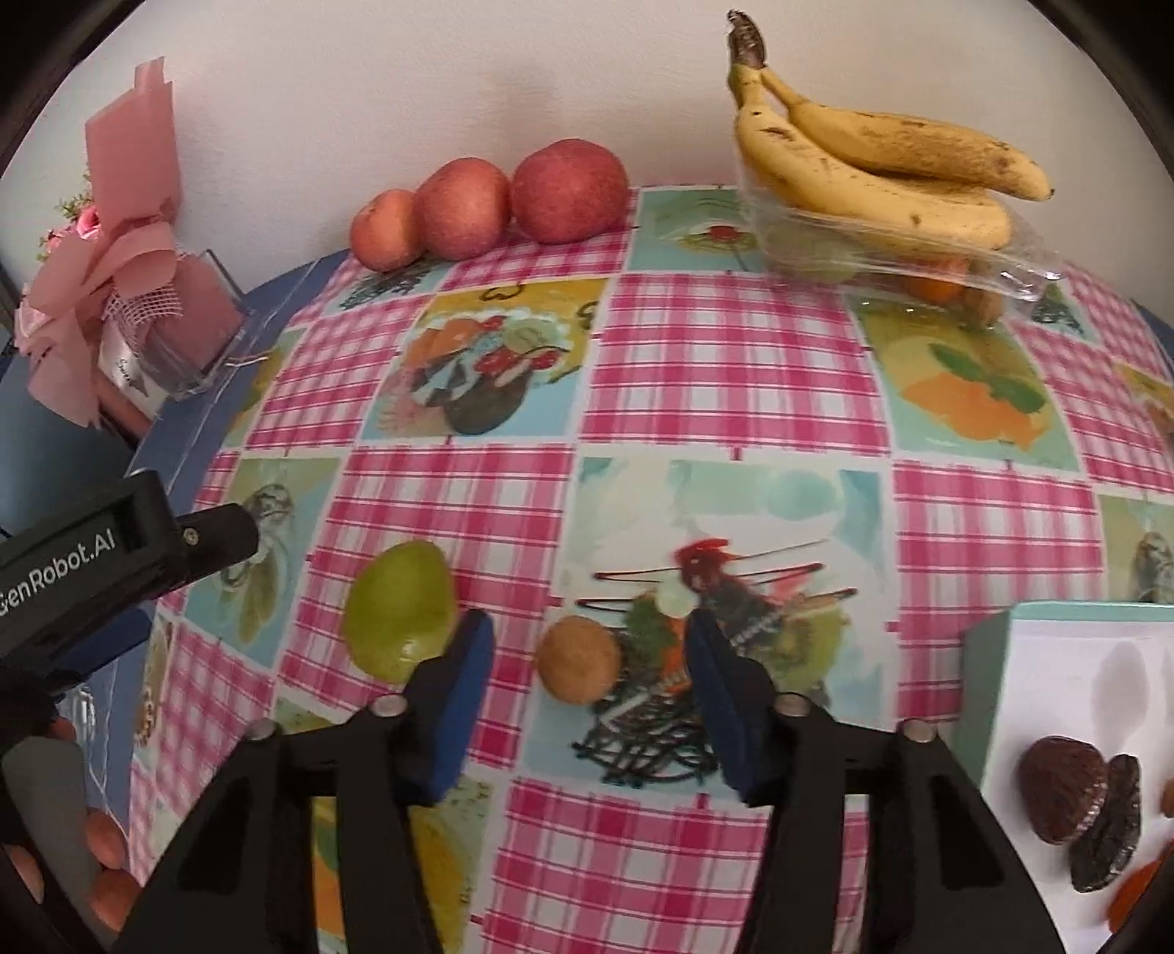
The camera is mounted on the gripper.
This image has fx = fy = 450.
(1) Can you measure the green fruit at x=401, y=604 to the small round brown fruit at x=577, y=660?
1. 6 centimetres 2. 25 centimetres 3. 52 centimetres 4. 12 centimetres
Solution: 1
